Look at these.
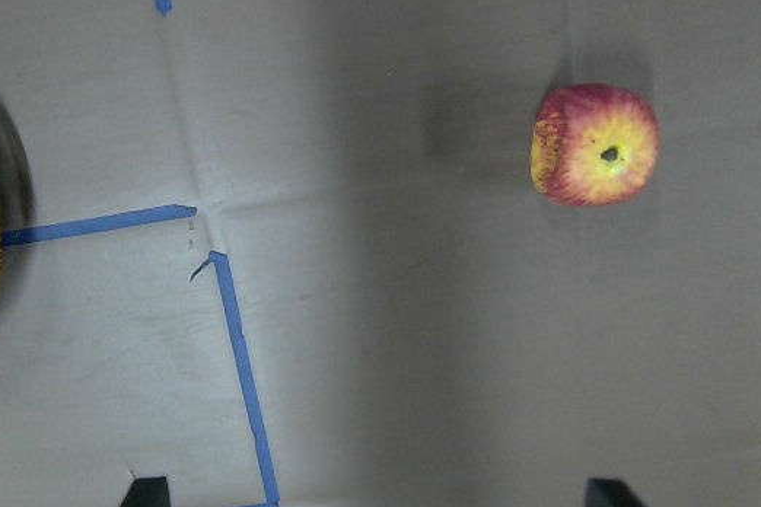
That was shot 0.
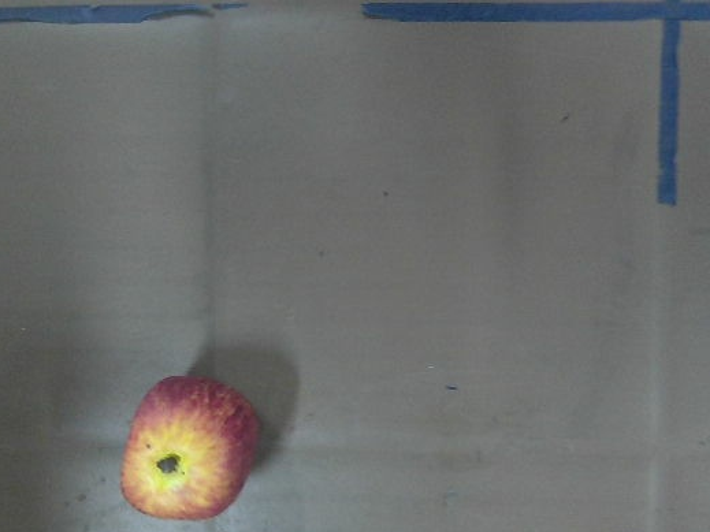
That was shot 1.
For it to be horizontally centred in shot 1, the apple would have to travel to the right.
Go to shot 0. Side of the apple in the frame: right.
